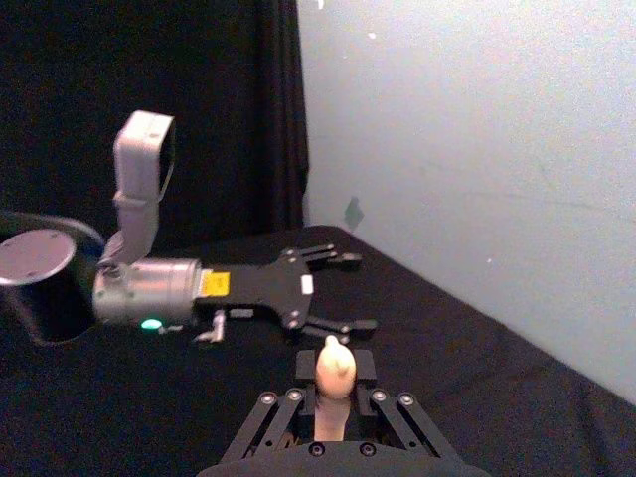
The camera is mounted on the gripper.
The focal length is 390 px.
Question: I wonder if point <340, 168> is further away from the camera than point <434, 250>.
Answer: yes

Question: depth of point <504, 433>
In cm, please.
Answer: 35.4

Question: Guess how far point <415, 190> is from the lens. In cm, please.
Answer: 62.6

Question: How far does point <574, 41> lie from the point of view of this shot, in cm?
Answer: 37.8

